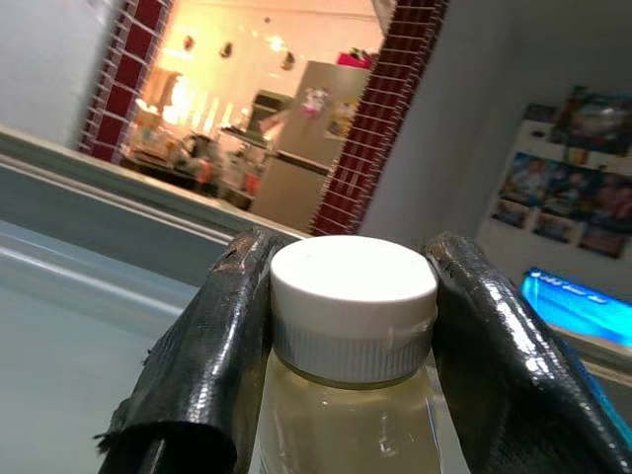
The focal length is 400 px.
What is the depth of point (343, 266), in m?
0.083
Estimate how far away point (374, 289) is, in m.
0.074
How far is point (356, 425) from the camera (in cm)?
7.7
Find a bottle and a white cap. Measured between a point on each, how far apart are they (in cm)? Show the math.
Bottle: pixel (346, 407), depth ≈ 7.5 cm
White cap: pixel (354, 298), depth ≈ 7.0 cm
Offset in the image plane ≈ 2.1 cm
Depth offset = 7.5 - 7.0 = 0.5 cm
Total distance = √(offset in the image plane² + depth offset²) = √(2.1² + 0.5²) = 2.2 cm
